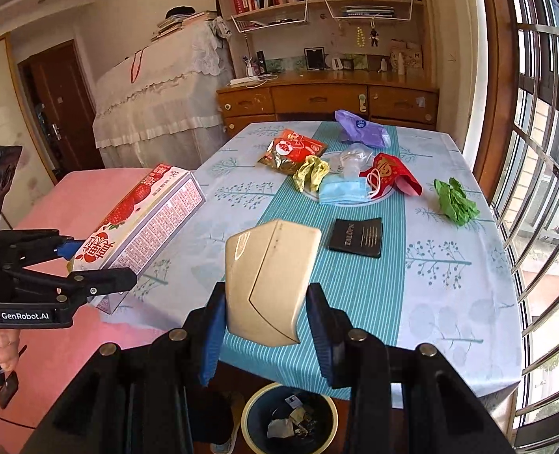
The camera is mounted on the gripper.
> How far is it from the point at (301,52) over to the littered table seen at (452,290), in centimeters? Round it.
168 centimeters.
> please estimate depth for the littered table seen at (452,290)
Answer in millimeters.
249 millimeters.
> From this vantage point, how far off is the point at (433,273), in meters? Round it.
0.27 meters.
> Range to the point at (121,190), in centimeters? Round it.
92 centimeters.
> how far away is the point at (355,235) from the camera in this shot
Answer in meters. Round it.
0.34 meters.
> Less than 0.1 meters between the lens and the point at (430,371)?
Yes.
